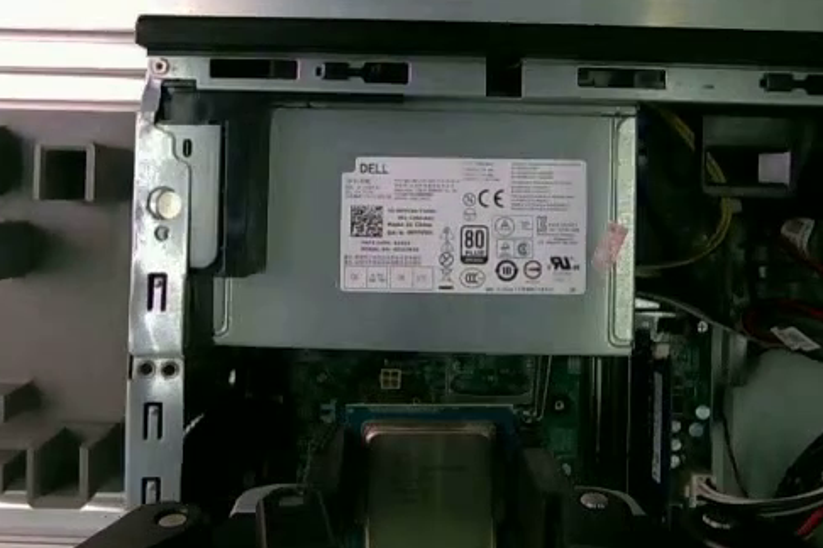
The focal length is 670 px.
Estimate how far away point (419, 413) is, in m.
0.151
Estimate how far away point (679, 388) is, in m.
0.346
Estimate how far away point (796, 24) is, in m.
0.371
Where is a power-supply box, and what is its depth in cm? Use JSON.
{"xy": [425, 220], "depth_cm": 21.2}
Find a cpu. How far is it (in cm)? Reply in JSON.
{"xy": [429, 493], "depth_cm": 14.7}
